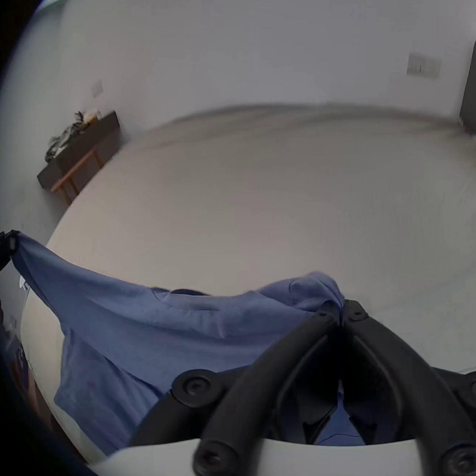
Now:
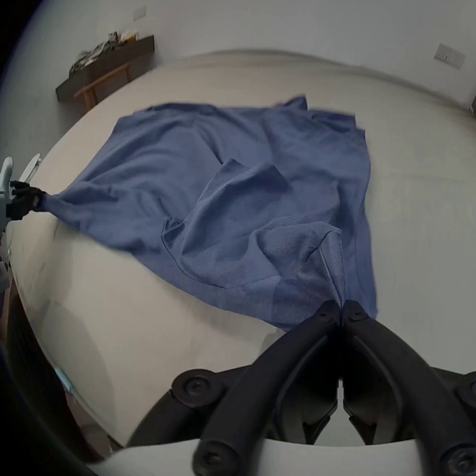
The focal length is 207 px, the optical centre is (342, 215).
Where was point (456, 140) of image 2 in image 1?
[453, 186]
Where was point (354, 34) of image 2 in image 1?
[312, 68]
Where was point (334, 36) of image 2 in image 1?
[291, 76]
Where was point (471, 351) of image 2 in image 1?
hidden
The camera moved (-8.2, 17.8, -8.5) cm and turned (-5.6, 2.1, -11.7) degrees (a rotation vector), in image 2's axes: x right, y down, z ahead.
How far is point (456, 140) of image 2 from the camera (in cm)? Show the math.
Same point in image 1: (453, 186)
Lens distortion: too large to triangulate
Depth: about 58.5 cm
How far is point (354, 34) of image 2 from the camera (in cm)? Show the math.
Same point in image 1: (312, 68)
Lens distortion: too large to triangulate
Depth: about 83.3 cm
